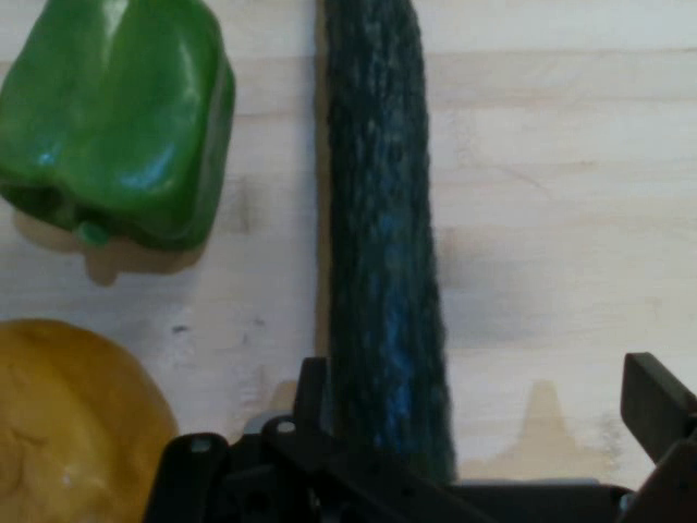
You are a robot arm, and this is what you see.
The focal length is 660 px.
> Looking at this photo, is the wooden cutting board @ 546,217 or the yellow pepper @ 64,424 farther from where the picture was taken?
The wooden cutting board
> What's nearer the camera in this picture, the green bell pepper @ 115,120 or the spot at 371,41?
The green bell pepper @ 115,120
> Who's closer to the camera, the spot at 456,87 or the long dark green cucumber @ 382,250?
The long dark green cucumber @ 382,250
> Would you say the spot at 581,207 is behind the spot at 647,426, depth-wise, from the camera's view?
Yes
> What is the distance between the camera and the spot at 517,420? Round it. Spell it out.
Twenty-four centimetres
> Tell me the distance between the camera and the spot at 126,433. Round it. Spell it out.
Eighteen centimetres
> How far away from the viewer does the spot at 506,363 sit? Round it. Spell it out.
Twenty-four centimetres
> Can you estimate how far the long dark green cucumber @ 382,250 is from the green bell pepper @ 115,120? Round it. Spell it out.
Nine centimetres
